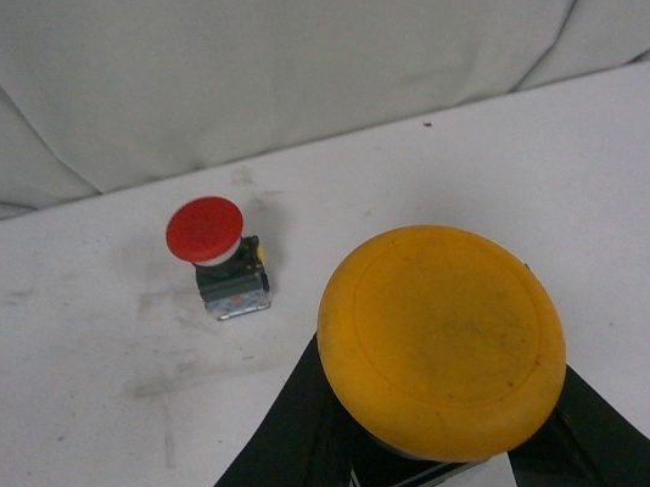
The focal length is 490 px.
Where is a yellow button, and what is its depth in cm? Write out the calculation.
Pixel: (442, 340)
Endpoints: (319, 343), (564, 343)
Span in the image = 564 - 319 = 245 px
True span ≈ 3.6 cm
Depth = focal length × true span / span in the image = 490 × 3.6 / 245 = 7.2 cm
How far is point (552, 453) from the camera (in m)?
0.071
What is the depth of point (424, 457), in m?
0.063
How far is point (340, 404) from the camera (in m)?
0.075
